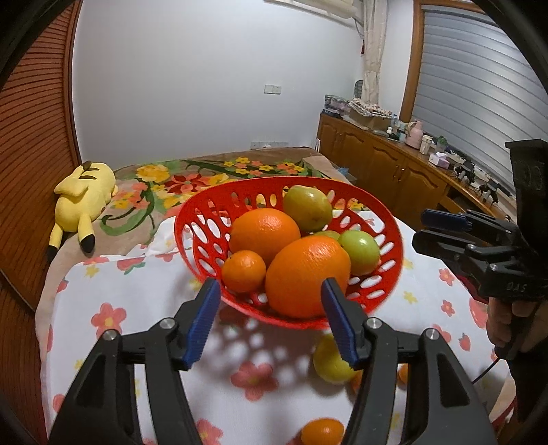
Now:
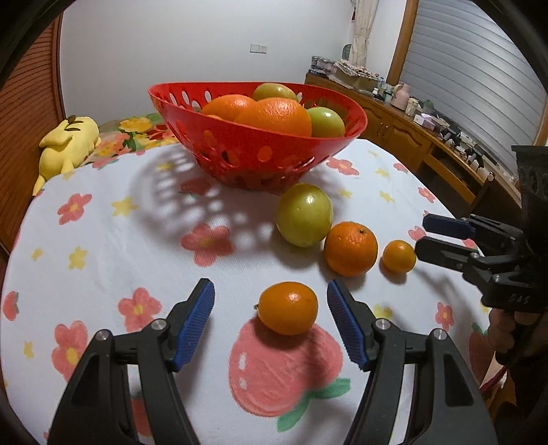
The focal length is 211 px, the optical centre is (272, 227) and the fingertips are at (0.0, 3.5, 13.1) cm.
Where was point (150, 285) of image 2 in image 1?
[211, 417]
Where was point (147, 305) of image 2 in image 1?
[211, 433]
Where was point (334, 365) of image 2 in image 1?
out of view
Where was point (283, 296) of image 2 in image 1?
[319, 429]
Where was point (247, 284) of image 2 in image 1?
[291, 417]
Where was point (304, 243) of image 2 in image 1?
[336, 381]
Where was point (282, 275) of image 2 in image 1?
[318, 406]
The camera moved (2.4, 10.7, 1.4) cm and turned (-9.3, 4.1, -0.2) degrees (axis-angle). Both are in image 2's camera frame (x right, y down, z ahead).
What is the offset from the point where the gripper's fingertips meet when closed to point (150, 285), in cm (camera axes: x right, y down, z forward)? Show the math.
In image 1: (211, 417)
Lens distortion: too large to triangulate
Estimated depth ≈ 13.4 cm
Right of the camera ≈ -9.1 cm
Down from the camera ≈ 4.4 cm
From the fingertips = (right, down, depth) - fingertips = (-9.1, 4.4, 13.4) - (0.0, 3.5, 13.1) = (-9.1, 0.9, 0.3) cm
Between the fingers? no
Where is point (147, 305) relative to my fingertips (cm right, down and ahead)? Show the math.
In image 1: (211, 433)
Lens distortion: too large to triangulate
Estimated depth ≈ 12.3 cm
Right of the camera ≈ -8.8 cm
Down from the camera ≈ 5.6 cm
From the fingertips = (right, down, depth) - fingertips = (-8.8, 5.6, 12.3) - (0.0, 3.5, 13.1) = (-8.8, 2.1, -0.8) cm
Between the fingers? no
